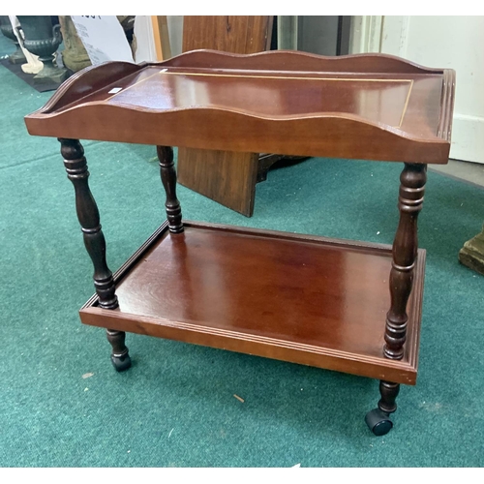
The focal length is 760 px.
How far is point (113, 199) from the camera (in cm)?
211.2
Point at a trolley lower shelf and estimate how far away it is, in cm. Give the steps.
Pixel: (266, 296)
Endpoints: (115, 279), (420, 317)
Size in pixels = √((420 - 115)² + (317 - 279)²) = 307 px
Physical size ≈ 57.0 cm
Depth = focal length × physical size / size in pixels = 760 × 57.0 / 307 = 141.1 cm
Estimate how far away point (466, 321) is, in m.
1.519
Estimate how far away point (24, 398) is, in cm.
141.7
